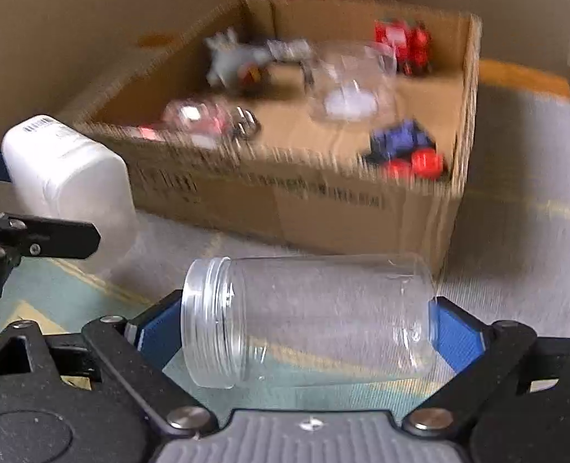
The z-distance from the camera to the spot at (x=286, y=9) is 38.2 cm.
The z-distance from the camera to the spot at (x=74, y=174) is 16.6 cm.
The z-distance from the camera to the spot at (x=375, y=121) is 30.6 cm.
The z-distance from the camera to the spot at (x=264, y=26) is 40.5 cm.
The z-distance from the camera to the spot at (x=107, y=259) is 19.8 cm.
